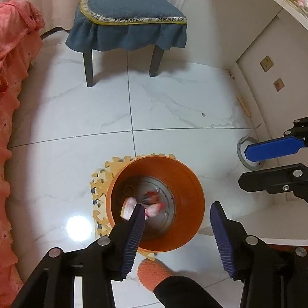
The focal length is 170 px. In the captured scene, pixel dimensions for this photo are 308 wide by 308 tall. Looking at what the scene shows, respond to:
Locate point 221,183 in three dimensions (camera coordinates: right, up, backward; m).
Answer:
(0.318, -0.136, -0.768)

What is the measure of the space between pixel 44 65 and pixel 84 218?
0.924 meters

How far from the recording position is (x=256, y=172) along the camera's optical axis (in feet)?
0.369

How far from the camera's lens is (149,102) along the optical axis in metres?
0.841

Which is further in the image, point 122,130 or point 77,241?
point 122,130

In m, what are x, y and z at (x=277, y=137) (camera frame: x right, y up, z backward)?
(0.690, 0.111, -0.794)

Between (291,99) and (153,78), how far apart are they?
76.9 centimetres

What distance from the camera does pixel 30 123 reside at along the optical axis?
68.2 centimetres

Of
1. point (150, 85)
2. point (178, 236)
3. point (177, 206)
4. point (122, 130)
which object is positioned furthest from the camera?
point (150, 85)

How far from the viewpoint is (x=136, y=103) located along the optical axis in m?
0.825

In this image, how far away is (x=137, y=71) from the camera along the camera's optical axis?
0.904 m

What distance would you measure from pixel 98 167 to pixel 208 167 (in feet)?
1.614

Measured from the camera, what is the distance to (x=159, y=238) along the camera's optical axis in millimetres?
507

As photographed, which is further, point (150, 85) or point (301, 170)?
point (150, 85)

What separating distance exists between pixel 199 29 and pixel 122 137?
73.3 cm

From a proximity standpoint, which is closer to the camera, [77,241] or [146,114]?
[77,241]

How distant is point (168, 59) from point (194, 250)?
1087 mm

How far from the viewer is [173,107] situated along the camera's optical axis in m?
0.859

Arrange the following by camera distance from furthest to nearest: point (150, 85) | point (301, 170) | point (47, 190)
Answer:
1. point (150, 85)
2. point (47, 190)
3. point (301, 170)

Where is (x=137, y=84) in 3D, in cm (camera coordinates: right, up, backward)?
(-9.6, 37.2, -87.1)

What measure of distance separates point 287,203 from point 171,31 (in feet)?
3.265

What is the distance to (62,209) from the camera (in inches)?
23.59

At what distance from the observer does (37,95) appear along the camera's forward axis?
0.737m
